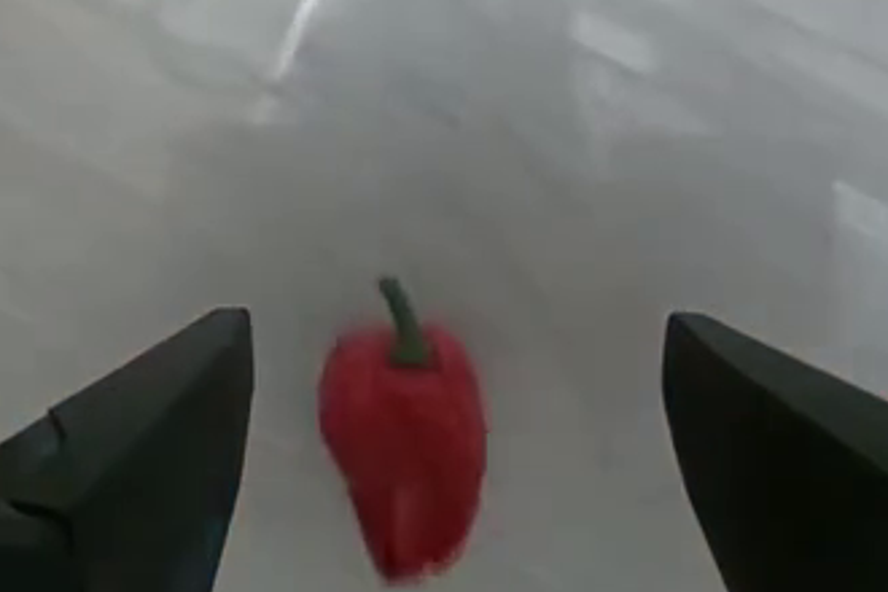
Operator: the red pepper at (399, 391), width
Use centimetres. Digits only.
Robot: 2.4
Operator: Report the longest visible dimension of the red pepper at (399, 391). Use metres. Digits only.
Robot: 0.037
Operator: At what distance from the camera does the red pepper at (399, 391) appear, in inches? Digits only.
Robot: 5.2
